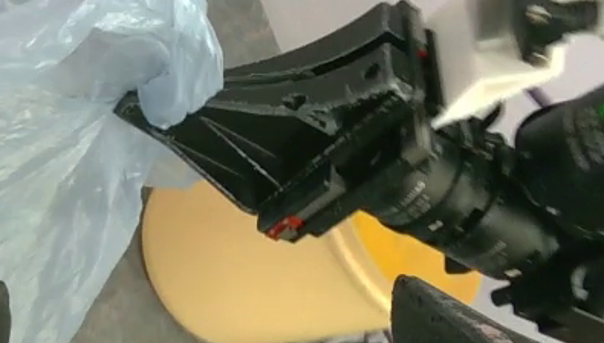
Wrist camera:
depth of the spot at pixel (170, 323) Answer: 626 mm
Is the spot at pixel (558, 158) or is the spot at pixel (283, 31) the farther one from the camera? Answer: The spot at pixel (283, 31)
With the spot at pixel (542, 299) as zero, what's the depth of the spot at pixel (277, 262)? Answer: 173 mm
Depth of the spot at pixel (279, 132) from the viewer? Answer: 282 mm
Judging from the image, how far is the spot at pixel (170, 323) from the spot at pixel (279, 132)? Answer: 399 mm
